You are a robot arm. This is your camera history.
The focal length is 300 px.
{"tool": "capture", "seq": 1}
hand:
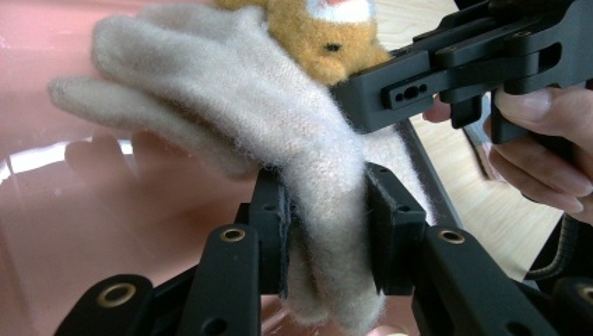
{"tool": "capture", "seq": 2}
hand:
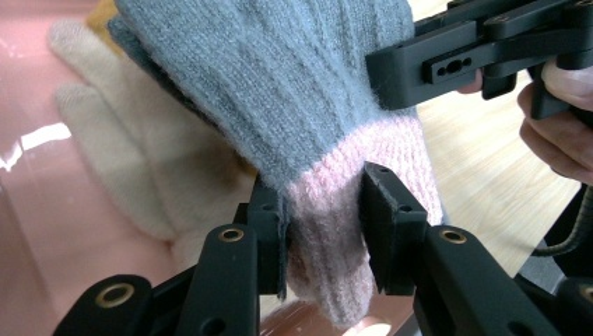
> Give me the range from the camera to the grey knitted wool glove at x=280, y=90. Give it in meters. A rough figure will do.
0.09 m
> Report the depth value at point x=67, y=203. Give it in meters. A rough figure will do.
0.16 m
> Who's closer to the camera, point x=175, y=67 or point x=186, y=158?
point x=175, y=67
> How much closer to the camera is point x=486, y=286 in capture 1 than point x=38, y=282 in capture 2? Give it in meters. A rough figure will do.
0.10 m
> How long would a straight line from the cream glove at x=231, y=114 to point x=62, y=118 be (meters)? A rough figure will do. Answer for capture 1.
0.13 m
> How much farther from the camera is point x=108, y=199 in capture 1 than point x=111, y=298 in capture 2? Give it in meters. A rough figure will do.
0.11 m
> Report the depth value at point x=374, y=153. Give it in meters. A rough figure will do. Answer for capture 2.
0.11 m
